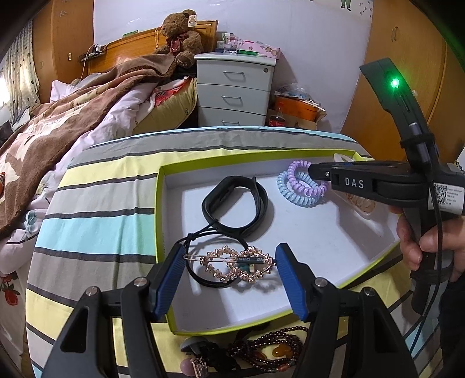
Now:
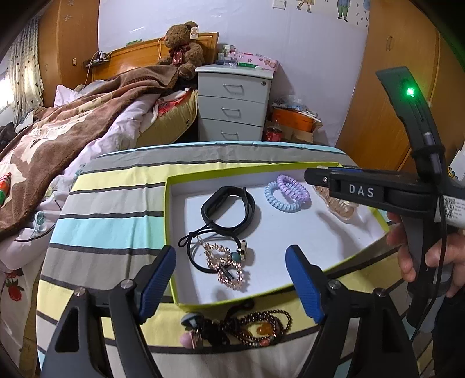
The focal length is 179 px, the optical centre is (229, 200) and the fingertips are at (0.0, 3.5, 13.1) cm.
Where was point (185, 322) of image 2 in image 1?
[186, 349]
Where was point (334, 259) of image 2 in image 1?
[357, 261]
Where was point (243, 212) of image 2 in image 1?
[254, 207]
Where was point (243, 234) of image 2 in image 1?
[254, 235]
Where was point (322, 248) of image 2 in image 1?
[342, 249]
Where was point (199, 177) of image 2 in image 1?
[198, 166]
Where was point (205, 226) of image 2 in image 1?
[208, 227]
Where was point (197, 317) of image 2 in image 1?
[200, 343]
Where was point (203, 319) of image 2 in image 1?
[207, 343]
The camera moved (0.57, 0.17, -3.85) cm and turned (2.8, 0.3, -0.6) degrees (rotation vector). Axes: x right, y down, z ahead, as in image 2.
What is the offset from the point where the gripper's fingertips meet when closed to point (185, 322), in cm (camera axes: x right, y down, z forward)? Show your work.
Same point in image 1: (186, 349)
Lens distortion: too large to triangulate
Depth ≈ 11.7 cm
Right of the camera ≈ -3.6 cm
Down from the camera ≈ 9.9 cm
Offset = (right, down, depth) - fingertips = (-3.6, 9.9, 11.7) - (0.0, 3.5, 13.1) = (-3.6, 6.4, -1.4) cm
If I closed now, would that point be between the fingertips? no
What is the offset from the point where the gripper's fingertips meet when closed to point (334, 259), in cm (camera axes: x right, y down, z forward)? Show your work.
Same point in image 1: (357, 261)
Lens distortion: too large to triangulate
Depth ≈ 17.8 cm
Right of the camera ≈ 12.4 cm
Down from the camera ≈ 7.0 cm
Offset = (right, down, depth) - fingertips = (12.4, 7.0, 17.8) - (0.0, 3.5, 13.1) = (12.4, 3.5, 4.7) cm
If I closed now, would that point be between the fingertips? no
